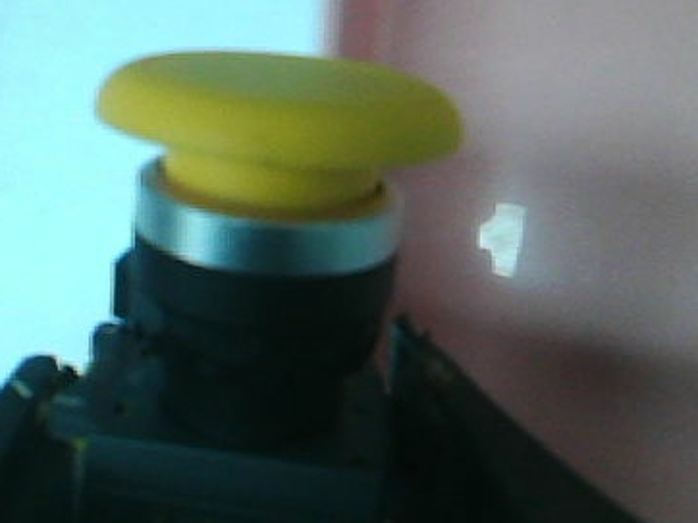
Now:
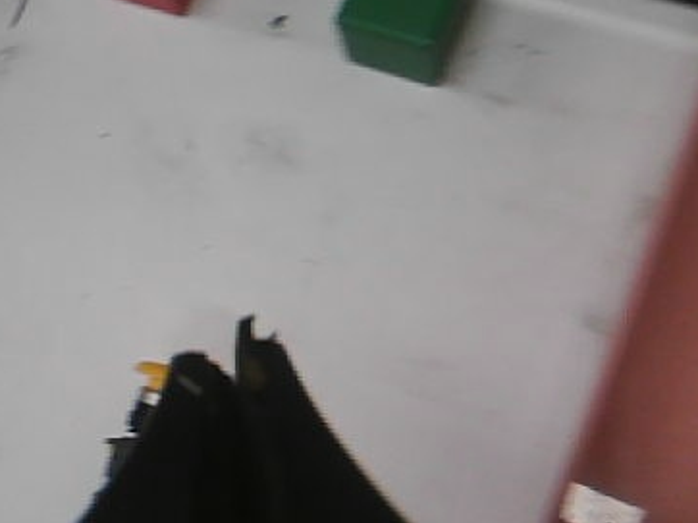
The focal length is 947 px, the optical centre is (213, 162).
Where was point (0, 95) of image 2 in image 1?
out of view
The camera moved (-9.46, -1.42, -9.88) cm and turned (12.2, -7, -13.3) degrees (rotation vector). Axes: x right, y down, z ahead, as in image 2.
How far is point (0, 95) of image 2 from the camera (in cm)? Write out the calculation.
In image 1: out of view, so can't triangulate
Depth by eye ≈ 53.2 cm
